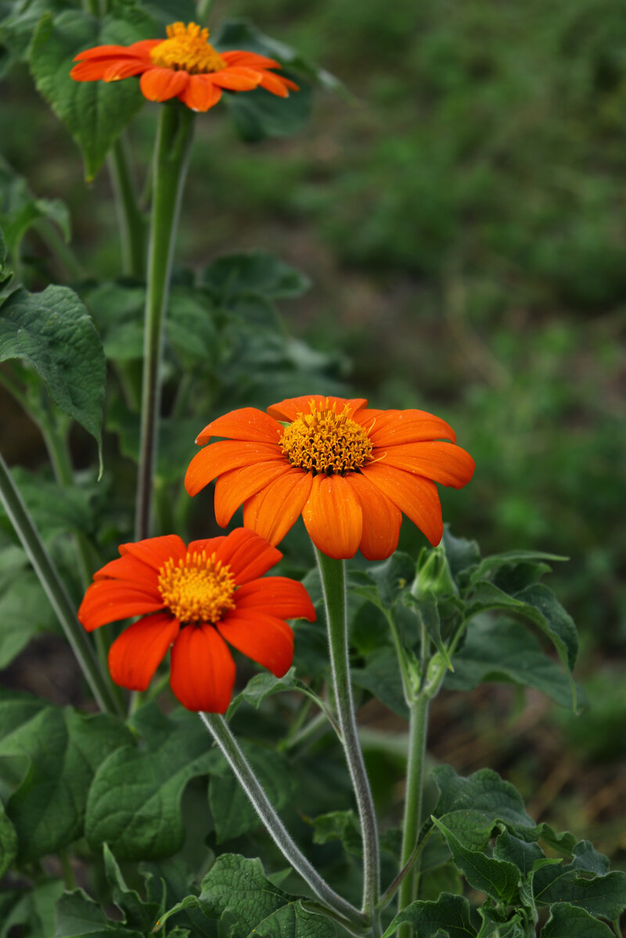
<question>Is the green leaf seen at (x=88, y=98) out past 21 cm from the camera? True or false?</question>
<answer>True.</answer>
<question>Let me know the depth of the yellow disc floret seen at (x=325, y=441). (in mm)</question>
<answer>362 mm.</answer>
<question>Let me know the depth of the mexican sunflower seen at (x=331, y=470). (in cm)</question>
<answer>35.9 cm.</answer>
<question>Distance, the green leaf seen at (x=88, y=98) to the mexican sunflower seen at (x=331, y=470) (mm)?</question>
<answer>165 mm.</answer>
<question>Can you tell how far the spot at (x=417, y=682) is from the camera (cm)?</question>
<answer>39.6 cm.</answer>
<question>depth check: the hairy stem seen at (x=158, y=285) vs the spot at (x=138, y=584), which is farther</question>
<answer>The hairy stem seen at (x=158, y=285).</answer>
